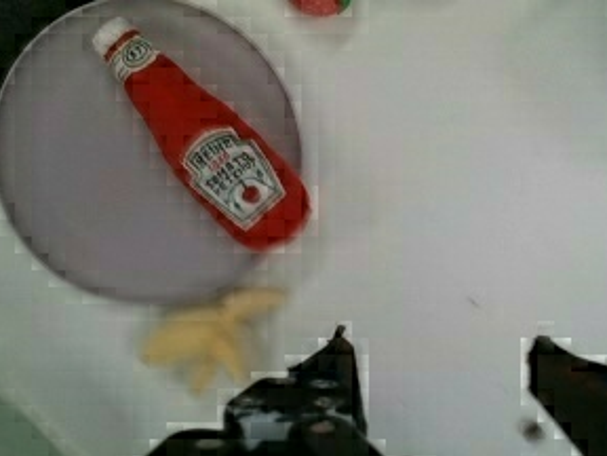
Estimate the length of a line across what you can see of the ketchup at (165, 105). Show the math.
Actual size ≈ 20.9 cm
Edge pixels: (95, 35), (294, 234)
Size in the image = √((294 − 95)² + (234 − 35)²) = 281 px
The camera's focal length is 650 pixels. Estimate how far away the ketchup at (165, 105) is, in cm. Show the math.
Distance = focal length × actual size / size in the image = 650 × 20.9 / 281 = 48.3 cm
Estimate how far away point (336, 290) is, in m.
0.53
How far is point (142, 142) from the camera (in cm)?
52.2
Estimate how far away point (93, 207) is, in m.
0.52
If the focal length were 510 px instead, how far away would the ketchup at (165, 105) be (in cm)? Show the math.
Distance = focal length × actual size / size in the image = 510 × 20.9 / 281 = 37.9 cm
